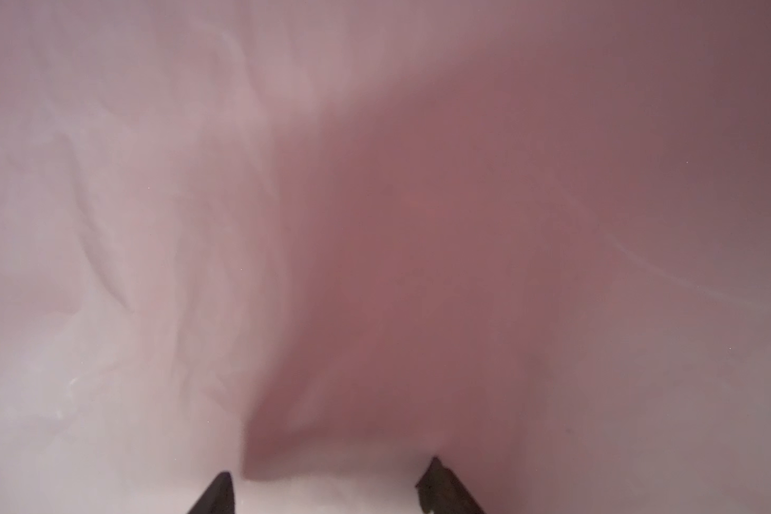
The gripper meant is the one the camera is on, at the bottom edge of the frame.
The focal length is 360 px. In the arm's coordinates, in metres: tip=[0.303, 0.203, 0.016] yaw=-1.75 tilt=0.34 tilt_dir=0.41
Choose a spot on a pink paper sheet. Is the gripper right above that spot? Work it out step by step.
Pink paper sheet: pixel (301, 237)
Where the gripper would land: (333, 476)
Offset right in the picture ~ -0.007 m
Offset up in the picture ~ 0.063 m
Picture right, in the arm's axes = (cos(yaw), sin(yaw)) = (cos(-1.75), sin(-1.75)) = (-0.178, -0.984)
Picture up, in the arm's axes = (-sin(yaw), cos(yaw)) = (0.984, -0.178)
Move = offset right * picture right + offset up * picture up = -0.007 * (-0.178, -0.984) + 0.063 * (0.984, -0.178) = (0.063, -0.004) m
Target = tip + move = (0.303, 0.203) + (0.063, -0.004) = (0.366, 0.199) m
Length of the move = sqrt(0.063**2 + (-0.004)**2) = 0.063 m
Lined up (within 0.02 m)? 0.063 >= 0.02, so no
